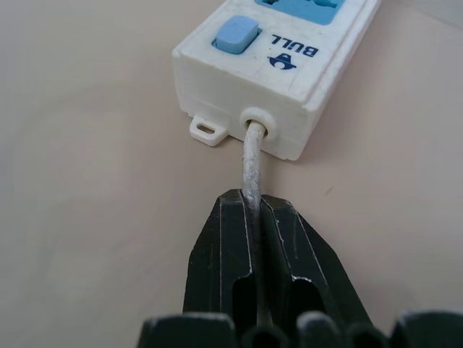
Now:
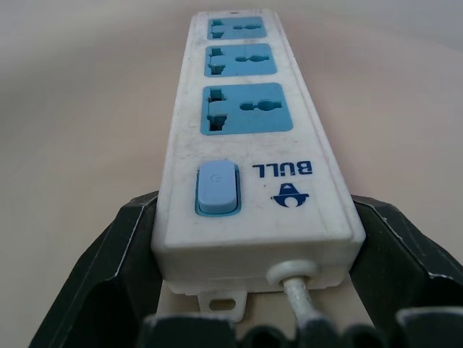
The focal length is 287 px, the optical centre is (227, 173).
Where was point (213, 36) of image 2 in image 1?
out of view
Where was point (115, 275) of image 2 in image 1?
on the gripper
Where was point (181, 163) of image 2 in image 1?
moved
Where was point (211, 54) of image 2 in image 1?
out of view
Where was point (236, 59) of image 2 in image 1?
out of view
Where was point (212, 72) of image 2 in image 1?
out of view
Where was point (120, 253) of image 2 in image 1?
on the gripper
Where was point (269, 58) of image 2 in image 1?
out of view
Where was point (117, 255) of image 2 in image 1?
on the gripper
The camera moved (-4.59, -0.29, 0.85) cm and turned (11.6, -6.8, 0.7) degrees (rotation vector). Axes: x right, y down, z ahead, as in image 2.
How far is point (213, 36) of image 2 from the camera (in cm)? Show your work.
In image 1: out of view, so can't triangulate
Depth: about 16.7 cm
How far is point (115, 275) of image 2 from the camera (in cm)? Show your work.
In image 1: it moves with the camera, so can't triangulate
Depth: about 5.8 cm
